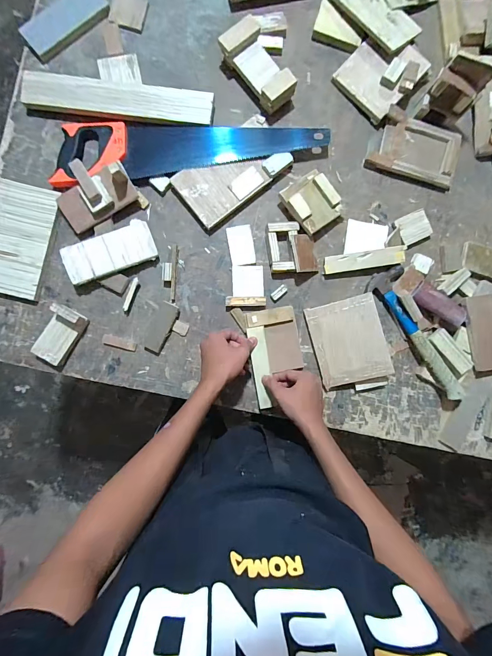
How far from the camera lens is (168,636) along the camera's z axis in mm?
211

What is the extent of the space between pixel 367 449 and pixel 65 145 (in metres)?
1.567

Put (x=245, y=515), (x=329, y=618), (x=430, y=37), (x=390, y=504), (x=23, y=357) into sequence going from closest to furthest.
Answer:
1. (x=329, y=618)
2. (x=245, y=515)
3. (x=23, y=357)
4. (x=430, y=37)
5. (x=390, y=504)

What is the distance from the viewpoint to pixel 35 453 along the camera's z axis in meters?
1.461

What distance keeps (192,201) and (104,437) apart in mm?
1186

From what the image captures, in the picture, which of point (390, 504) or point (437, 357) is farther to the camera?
point (390, 504)

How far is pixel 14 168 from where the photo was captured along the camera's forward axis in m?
0.628

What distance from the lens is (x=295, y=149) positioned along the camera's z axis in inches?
26.02

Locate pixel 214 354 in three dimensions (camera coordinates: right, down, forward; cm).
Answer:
(-5.3, 4.4, 54.0)

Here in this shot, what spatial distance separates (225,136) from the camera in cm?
64.3

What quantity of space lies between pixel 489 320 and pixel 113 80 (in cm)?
87.5

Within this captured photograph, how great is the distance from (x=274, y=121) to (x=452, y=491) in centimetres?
171.9

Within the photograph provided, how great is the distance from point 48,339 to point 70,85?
477 mm

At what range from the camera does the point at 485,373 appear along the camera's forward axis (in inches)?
25.66

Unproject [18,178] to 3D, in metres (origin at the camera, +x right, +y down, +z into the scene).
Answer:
(-0.444, -0.293, 0.631)

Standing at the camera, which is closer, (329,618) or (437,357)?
(329,618)

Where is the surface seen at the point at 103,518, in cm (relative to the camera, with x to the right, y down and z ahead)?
(-15.4, 20.6, 34.9)

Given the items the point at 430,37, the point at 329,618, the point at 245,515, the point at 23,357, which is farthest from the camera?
the point at 430,37

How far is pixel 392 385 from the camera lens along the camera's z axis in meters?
0.653

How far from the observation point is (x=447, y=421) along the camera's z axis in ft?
2.167

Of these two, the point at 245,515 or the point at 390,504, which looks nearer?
the point at 245,515

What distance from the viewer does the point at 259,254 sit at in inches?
25.49

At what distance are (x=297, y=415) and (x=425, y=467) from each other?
1330 millimetres
